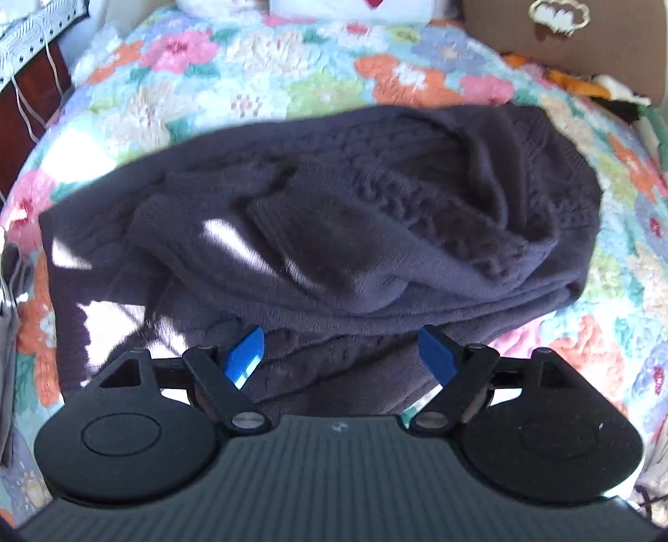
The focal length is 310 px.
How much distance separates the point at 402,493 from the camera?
0.127 ft

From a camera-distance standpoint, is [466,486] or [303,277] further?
[303,277]

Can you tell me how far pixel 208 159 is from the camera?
1.003 feet

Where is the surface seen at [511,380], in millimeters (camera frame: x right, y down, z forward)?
(55, 39, 82)

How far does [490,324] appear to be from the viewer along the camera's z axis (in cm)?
25.8

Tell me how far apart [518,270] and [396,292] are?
0.379 feet

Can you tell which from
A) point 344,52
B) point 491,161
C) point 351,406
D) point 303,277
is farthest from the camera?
point 344,52

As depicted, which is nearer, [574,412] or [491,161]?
[574,412]

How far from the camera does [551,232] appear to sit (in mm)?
258

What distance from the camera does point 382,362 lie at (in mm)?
235

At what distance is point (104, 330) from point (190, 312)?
3.69 inches

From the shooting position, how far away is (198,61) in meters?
0.402

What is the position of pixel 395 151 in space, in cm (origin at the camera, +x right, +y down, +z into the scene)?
(6.9, -12.6, 34.9)

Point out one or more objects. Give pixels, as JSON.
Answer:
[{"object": "dark purple cable-knit sweater", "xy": [334, 217]}]

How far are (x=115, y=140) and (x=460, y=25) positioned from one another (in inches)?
28.54

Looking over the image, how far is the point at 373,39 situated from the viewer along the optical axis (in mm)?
470

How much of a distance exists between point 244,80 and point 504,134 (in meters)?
0.379

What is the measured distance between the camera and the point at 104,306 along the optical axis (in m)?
0.226
